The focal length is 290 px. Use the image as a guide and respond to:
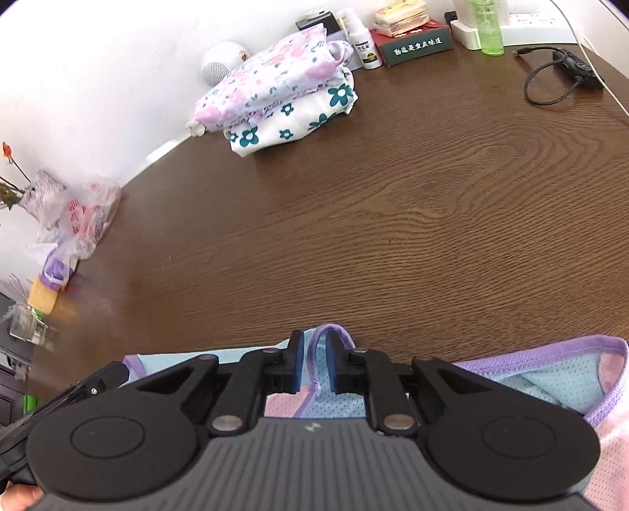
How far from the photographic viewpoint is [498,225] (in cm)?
16.4

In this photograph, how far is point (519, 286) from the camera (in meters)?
0.14

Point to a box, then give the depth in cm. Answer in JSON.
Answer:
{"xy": [417, 45], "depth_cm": 28.6}

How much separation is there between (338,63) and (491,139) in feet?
0.51

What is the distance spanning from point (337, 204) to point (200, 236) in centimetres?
16.3

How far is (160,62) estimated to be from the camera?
37.9cm

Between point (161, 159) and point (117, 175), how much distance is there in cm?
17.8

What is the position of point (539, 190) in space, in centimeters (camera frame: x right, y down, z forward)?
(15.8, -5.4, 15.8)

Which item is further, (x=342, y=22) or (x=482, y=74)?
(x=342, y=22)

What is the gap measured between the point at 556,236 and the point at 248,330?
228 millimetres

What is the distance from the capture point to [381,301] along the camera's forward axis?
0.587ft

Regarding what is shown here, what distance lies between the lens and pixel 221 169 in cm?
36.2

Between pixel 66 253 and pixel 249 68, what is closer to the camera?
pixel 249 68

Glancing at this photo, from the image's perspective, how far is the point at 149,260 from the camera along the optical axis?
1.131ft

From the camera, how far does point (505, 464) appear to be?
37mm

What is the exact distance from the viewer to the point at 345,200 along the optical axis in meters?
0.23

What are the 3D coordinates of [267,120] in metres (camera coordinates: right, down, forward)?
(-0.051, -0.157, 0.285)

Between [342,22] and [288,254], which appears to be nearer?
[288,254]
